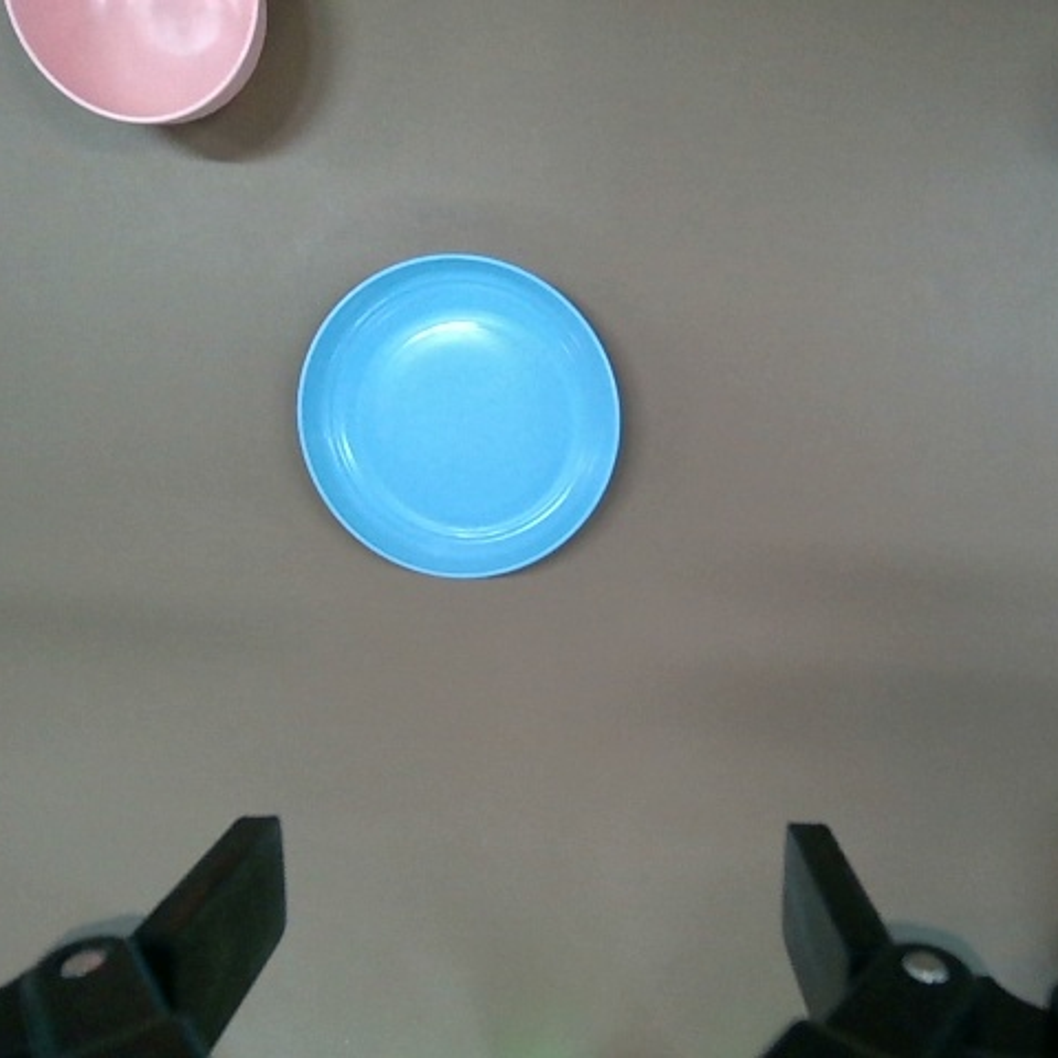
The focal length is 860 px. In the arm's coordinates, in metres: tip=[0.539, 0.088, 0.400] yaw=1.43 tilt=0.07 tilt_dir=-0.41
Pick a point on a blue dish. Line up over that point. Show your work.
Blue dish: at (457, 415)
Where the gripper would land: (587, 514)
Offset right in the picture ≈ -0.082 m
Offset up in the picture ≈ 0.062 m
Picture right, in the arm's axes = (cos(yaw), sin(yaw)) = (cos(1.43), sin(1.43)) = (0.140, 0.990)
Picture up, in the arm's axes = (-sin(yaw), cos(yaw)) = (-0.990, 0.140)
Move = offset right × picture right + offset up × picture up = -0.082 × (0.140, 0.990) + 0.062 × (-0.990, 0.140) = (-0.073, -0.073) m
New position = tip + move = (0.539, 0.088) + (-0.073, -0.073) = (0.466, 0.015) m
Length of the move = √((-0.073)² + (-0.073)²) = 0.103 m
Lined up to begin with (within 0.02 m)? 0.103 ≥ 0.02, so no
